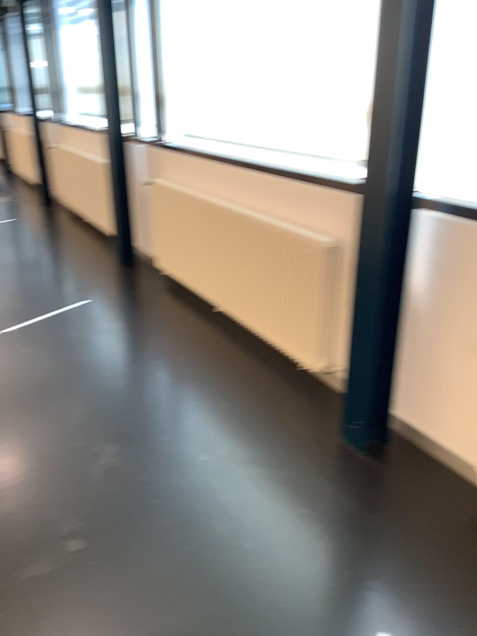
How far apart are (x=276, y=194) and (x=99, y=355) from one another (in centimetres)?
148

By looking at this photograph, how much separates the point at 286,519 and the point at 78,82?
165 inches

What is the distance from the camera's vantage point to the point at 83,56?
15.0ft

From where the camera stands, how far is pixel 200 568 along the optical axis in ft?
6.33

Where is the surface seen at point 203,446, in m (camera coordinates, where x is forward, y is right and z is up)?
(2.59, -0.16, -0.60)

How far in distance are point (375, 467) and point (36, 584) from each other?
1.43 meters

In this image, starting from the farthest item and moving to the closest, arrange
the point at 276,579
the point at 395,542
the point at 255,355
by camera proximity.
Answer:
the point at 255,355
the point at 395,542
the point at 276,579

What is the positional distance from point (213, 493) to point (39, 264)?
3356 mm

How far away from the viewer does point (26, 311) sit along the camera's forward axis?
4.04 metres

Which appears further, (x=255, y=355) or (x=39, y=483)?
(x=255, y=355)

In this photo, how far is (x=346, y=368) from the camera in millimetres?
2437

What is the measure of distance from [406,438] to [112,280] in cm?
294

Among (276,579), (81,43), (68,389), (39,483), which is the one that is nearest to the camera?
(276,579)

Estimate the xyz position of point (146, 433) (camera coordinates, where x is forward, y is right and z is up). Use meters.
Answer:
(2.69, -0.45, -0.56)

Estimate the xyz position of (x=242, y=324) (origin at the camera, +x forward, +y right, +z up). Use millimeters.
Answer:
(3354, 24, -39)

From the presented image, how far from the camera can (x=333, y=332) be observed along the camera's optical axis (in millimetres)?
2360

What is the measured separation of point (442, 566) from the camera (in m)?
1.97

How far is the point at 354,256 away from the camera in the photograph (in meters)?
2.25

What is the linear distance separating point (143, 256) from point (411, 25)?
2.98m

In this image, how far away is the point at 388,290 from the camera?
2418 millimetres

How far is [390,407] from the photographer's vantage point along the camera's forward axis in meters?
2.58

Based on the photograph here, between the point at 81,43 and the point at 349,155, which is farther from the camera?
the point at 81,43

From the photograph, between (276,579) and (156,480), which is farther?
(156,480)
